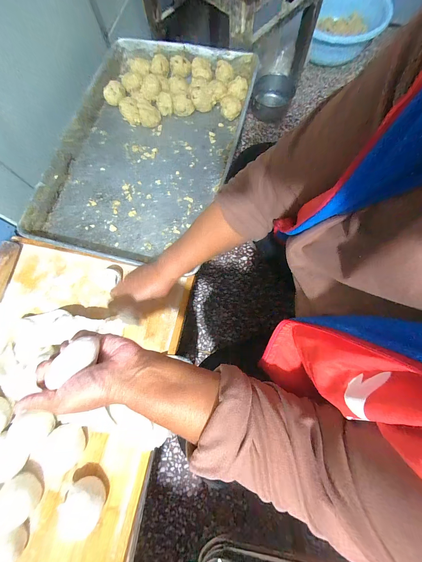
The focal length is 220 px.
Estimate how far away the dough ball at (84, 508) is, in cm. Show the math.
Endpoints: (97, 476), (64, 541)
Actual size ≈ 12.1 cm
Size in the image = sqrt((97 - 64)^2 + (541 - 476)^2) = 73 px
Depth = focal length * actual size / size in the image = 220 * 12.1 / 73 = 36.5 cm
